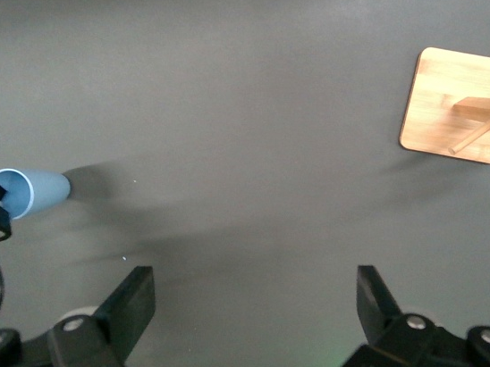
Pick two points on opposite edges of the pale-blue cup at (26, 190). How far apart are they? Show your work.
True span ≈ 7.0 cm
Edges: (26, 169), (26, 214)
Span in the image = 214 − 169 = 45 px
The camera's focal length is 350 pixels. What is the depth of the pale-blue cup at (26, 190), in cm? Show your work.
Depth = focal length × true span ÷ span in the image = 350 × 7.0 ÷ 45 = 54.4 cm
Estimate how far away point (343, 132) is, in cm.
57.5
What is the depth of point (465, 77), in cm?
53.4
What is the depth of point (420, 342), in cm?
9.6
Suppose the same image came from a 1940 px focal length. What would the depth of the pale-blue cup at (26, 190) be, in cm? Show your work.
Depth = focal length × true span ÷ span in the image = 1940 × 7.0 ÷ 45 = 301.8 cm
